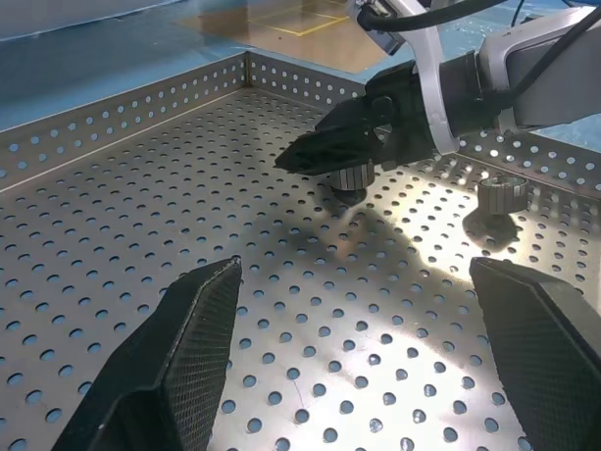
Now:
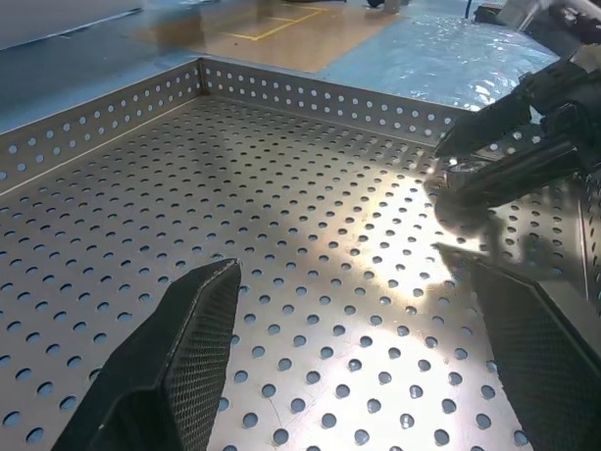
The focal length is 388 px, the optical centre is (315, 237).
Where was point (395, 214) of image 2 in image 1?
[424, 221]
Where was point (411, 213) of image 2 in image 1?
[439, 221]
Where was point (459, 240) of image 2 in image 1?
[484, 252]
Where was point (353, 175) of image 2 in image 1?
[386, 179]
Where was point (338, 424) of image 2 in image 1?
[354, 411]
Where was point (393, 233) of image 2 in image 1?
[420, 240]
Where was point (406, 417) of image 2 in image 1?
[418, 412]
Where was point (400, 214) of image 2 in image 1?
[428, 221]
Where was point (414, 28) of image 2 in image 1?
[458, 35]
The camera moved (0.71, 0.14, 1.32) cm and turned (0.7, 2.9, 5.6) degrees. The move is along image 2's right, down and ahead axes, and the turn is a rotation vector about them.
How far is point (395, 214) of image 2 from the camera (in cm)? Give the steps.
Match in image 1: (424, 221)
Lens distortion: small
With the camera's turn undone = (424, 221) rotated by (-0.7, -2.9, -5.6) degrees = (401, 216)
Parallax in x = 401 - 395 = 6 px, too small to triangulate
Depth by eye ≈ 27.8 cm
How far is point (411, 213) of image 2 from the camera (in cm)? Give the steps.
Match in image 1: (439, 221)
Lens distortion: small
With the camera's turn undone = (439, 221) rotated by (-0.7, -2.9, -5.6) degrees = (416, 215)
Parallax in x = 416 - 411 = 5 px, too small to triangulate
Depth by eye ≈ 28.0 cm
